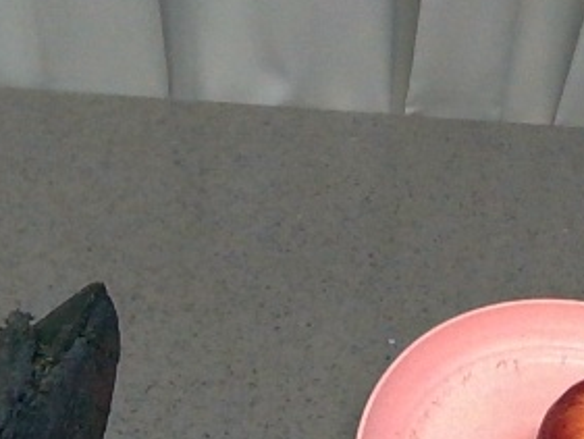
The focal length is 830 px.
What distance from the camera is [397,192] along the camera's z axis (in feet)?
1.965

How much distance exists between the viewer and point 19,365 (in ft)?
0.279

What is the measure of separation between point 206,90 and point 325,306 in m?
0.272

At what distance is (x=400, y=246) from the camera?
0.552 metres

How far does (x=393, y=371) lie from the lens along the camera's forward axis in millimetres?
426

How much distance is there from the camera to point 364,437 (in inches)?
15.71

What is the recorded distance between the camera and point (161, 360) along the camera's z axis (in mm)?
473

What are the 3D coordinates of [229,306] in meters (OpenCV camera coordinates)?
(-0.036, 0.051, 0.506)

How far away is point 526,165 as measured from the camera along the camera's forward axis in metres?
0.628

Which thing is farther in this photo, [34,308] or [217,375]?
[34,308]

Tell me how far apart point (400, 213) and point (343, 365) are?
0.482 feet

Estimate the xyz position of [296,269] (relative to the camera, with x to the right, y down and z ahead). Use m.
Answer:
(0.004, 0.031, 0.533)

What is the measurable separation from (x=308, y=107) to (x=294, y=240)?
17.4 cm

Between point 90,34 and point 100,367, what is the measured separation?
620 millimetres

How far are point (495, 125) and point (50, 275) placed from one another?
0.365 m

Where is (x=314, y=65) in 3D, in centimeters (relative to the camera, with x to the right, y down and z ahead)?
(1.9, -12.5, 67.0)

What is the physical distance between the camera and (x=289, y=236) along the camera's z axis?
560 mm

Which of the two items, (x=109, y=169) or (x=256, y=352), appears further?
(x=109, y=169)

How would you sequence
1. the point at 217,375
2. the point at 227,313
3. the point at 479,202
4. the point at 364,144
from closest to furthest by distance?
the point at 217,375 < the point at 227,313 < the point at 479,202 < the point at 364,144

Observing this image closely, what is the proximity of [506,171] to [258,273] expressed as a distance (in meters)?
0.217

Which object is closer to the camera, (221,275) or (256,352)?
(256,352)

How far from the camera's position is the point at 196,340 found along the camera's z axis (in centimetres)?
48.4

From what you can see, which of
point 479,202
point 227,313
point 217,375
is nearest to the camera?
point 217,375
